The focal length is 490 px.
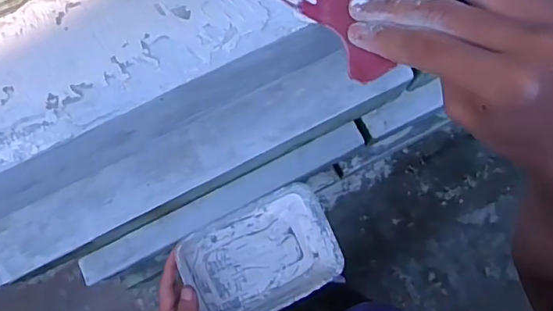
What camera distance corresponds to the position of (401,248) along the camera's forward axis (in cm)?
160.6

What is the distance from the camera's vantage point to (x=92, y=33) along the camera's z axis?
293 mm

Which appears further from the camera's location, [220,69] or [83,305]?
[83,305]

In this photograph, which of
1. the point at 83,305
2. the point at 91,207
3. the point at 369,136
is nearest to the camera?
the point at 91,207

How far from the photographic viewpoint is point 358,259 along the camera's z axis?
160.7 centimetres

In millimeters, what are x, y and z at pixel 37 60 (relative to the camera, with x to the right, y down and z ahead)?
(-142, -56, 287)

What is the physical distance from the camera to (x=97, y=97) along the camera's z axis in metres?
0.284

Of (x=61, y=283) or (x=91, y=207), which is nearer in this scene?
(x=91, y=207)

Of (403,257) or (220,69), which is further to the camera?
(403,257)

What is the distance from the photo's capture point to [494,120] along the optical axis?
25.9 cm

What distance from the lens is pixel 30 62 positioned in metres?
0.287

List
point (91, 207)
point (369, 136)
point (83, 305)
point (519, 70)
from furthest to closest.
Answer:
1. point (83, 305)
2. point (369, 136)
3. point (91, 207)
4. point (519, 70)

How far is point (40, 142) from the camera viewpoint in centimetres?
27.6

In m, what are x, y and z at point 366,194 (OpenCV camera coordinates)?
(0.298, 0.132, 1.639)

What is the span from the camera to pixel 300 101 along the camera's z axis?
0.590 metres

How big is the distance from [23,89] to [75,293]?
146.1 cm

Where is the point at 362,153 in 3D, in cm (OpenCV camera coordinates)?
(19.8, -0.4, 114.1)

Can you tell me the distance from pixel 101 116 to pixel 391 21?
6.62 inches

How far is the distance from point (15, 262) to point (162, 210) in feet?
0.556

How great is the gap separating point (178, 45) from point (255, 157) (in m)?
0.292

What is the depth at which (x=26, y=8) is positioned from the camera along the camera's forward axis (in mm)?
294

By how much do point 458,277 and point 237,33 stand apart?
4.900ft

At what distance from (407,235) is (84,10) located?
1470 millimetres
